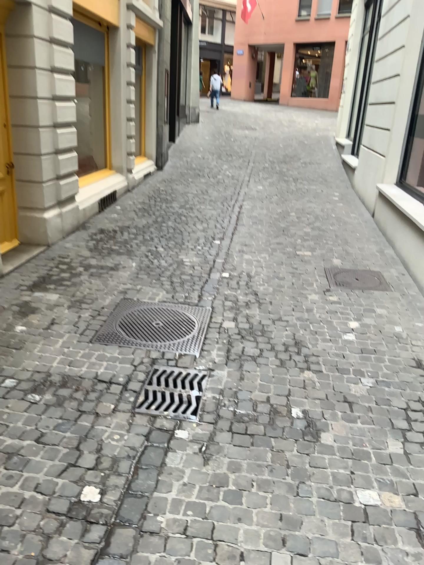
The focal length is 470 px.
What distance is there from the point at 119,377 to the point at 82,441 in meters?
0.67

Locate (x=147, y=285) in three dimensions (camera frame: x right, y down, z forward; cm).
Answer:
(-60, 8, 449)

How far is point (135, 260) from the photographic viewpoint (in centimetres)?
492

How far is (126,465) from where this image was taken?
229 centimetres

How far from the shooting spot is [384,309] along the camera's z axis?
424 cm

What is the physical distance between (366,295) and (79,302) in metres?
2.66

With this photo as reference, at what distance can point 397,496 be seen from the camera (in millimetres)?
2178

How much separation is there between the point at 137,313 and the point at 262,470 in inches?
77.3

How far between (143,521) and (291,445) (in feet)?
2.91

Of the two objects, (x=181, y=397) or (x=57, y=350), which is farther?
(x=57, y=350)

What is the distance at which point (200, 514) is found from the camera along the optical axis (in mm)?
2018

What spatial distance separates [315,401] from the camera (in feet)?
9.45

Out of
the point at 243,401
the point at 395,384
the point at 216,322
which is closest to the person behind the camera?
the point at 243,401

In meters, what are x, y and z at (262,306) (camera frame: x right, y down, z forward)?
(0.46, 0.27, 4.17)

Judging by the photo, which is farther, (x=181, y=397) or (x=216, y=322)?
(x=216, y=322)

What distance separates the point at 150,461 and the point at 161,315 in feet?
5.60

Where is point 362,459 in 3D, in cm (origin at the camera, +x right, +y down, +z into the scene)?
(78, 94, 242)

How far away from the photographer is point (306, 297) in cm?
437

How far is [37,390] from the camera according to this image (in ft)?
9.32

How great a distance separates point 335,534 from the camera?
1.94 m

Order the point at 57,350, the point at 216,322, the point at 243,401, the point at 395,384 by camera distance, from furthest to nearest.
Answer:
the point at 216,322, the point at 57,350, the point at 395,384, the point at 243,401

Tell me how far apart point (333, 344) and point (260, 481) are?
1571mm
